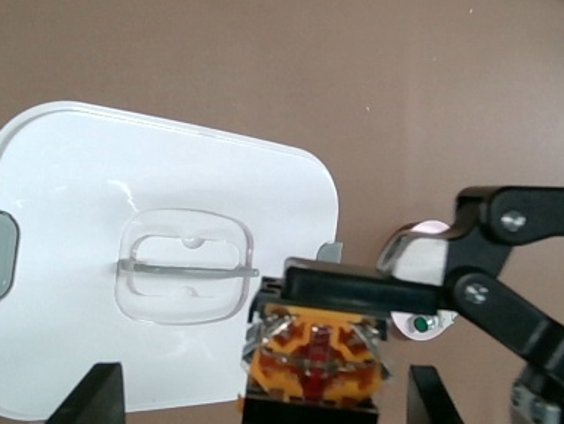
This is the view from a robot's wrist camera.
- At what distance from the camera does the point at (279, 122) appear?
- It's 71.6 centimeters away.
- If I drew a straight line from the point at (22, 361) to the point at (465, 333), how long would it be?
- Close to 74.0 centimeters.
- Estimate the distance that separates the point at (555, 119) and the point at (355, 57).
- Roughly 53.8 centimeters in a straight line.
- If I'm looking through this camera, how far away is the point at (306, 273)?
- Close to 18.9 centimeters.
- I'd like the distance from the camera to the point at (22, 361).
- Roughly 41.6 centimeters from the viewpoint.
